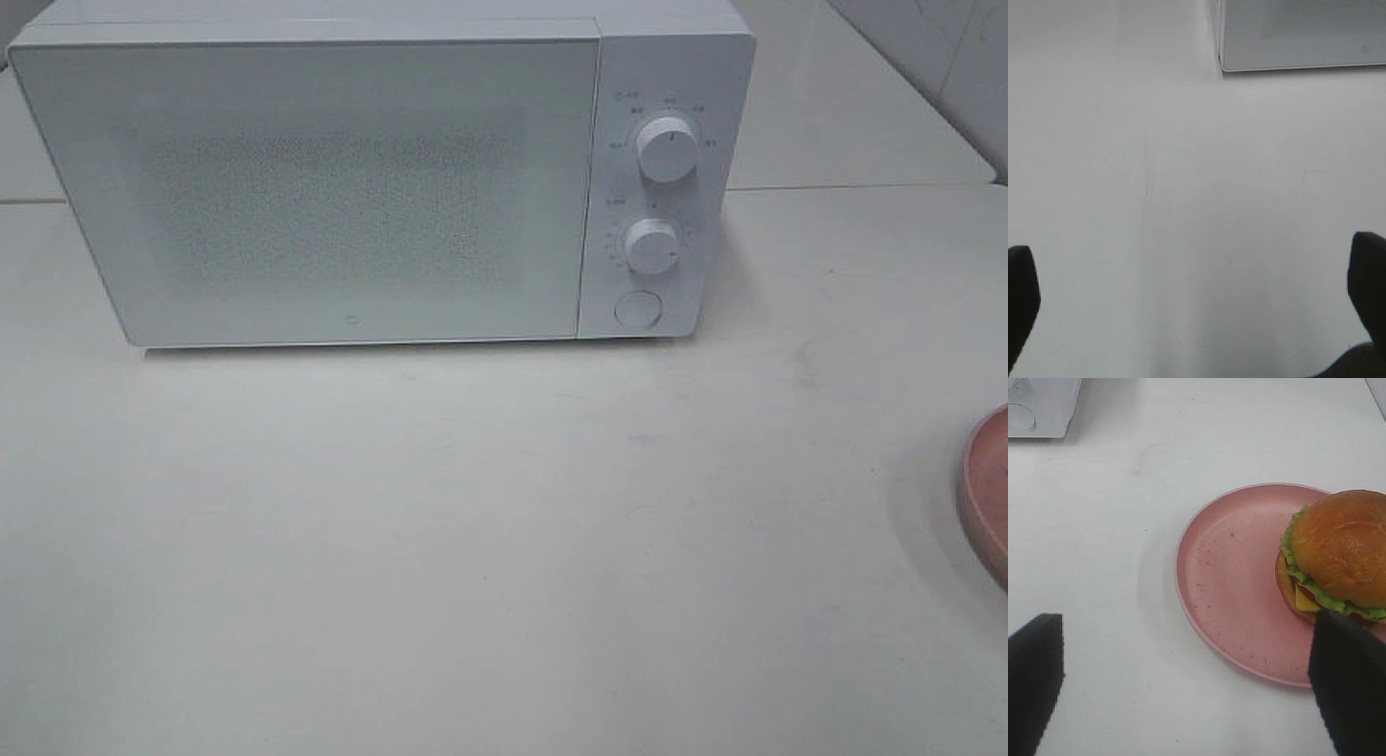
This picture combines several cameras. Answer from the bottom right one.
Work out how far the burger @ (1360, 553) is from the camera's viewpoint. 30.7 cm
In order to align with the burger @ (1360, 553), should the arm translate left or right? right
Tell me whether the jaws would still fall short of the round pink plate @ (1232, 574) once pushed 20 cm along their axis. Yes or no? yes
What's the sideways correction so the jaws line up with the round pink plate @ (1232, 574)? 4.8 cm right
